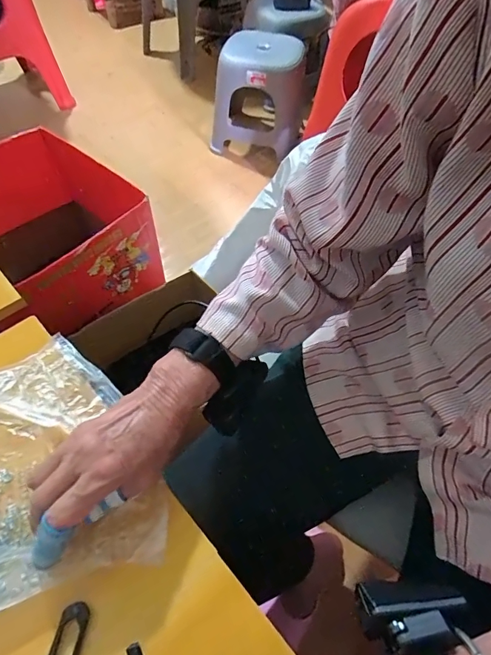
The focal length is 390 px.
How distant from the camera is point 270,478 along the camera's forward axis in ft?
1.342

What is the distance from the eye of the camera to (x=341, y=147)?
29.2cm

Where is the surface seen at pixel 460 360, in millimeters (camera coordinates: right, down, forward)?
(156, 24, 283)

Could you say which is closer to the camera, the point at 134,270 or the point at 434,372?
the point at 434,372

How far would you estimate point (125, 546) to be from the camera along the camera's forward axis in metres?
0.296

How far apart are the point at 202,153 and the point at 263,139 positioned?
22.5 cm

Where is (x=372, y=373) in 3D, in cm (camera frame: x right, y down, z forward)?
(12.5, 4.5, 38.5)

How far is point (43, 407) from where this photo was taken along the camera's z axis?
0.358 m

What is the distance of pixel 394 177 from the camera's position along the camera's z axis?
25.6cm

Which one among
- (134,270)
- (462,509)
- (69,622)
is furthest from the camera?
(134,270)

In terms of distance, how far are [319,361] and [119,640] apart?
0.950ft

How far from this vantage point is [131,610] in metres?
0.282

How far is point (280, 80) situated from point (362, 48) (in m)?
0.396

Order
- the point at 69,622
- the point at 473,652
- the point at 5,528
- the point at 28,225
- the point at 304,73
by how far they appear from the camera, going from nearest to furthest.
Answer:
the point at 473,652
the point at 69,622
the point at 5,528
the point at 28,225
the point at 304,73

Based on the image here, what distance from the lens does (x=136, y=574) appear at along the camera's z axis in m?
0.290

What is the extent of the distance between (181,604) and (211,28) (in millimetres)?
2144

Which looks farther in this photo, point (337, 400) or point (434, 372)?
point (337, 400)

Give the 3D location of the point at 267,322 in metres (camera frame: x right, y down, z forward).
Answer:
(0.019, -0.004, 0.339)

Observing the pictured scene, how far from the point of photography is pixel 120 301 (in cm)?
83.1

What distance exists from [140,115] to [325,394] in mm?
1567

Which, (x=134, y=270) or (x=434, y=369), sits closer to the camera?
(x=434, y=369)

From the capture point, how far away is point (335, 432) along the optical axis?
0.398 metres

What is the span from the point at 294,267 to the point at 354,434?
179mm
